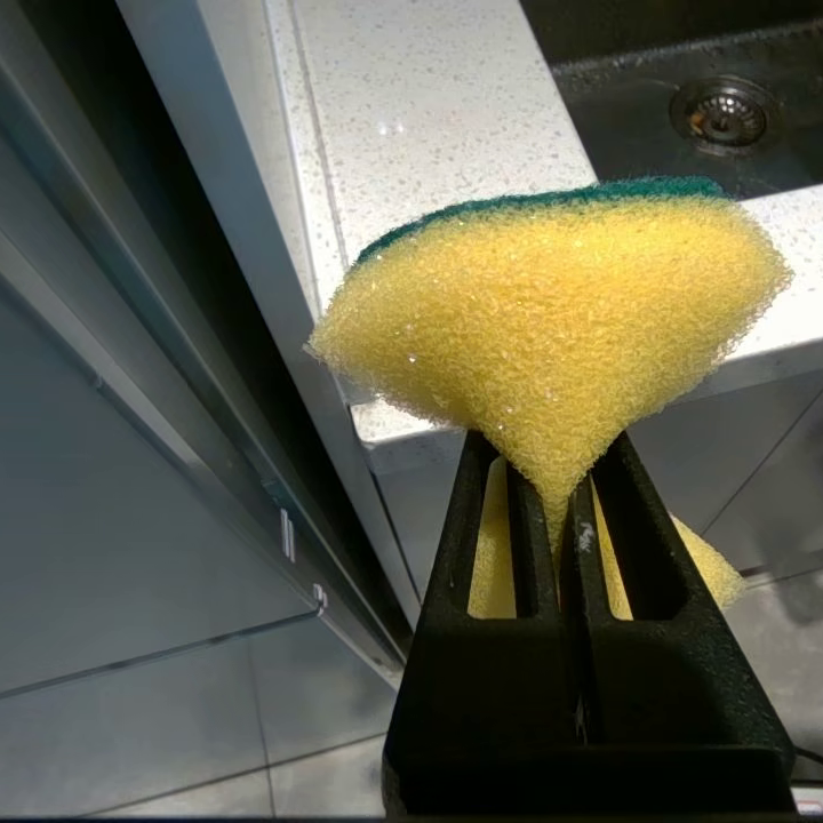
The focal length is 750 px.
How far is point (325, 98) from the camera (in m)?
0.453
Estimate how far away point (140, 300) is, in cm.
22.0
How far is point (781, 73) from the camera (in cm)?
77.0
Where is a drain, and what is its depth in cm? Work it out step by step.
Position in the image: (721, 106)
Opposite edges: (671, 114), (772, 114)
Size in pixels = 772 - 671 = 101 px
Actual size ≈ 10.2 cm
Depth = focal length * actual size / size in pixels = 750 * 10.2 / 101 = 75.7 cm
